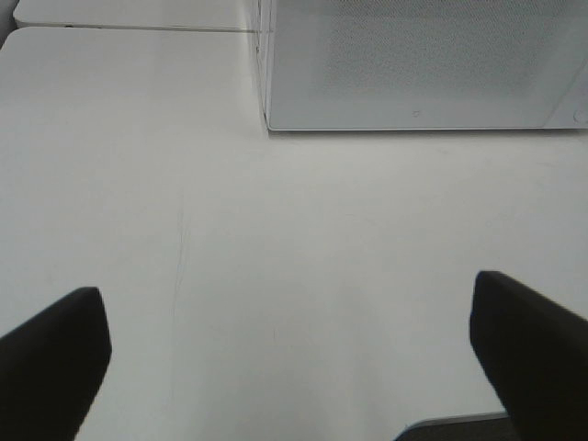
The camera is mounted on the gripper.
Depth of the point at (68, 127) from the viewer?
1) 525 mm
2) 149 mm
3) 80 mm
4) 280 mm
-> 1
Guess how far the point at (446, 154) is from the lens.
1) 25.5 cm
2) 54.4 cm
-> 2
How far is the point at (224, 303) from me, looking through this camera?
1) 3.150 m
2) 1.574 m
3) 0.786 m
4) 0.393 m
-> 4
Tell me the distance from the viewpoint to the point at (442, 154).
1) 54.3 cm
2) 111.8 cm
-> 1
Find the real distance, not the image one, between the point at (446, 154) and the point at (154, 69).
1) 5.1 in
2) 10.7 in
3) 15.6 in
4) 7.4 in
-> 3
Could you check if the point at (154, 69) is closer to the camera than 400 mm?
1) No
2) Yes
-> 1
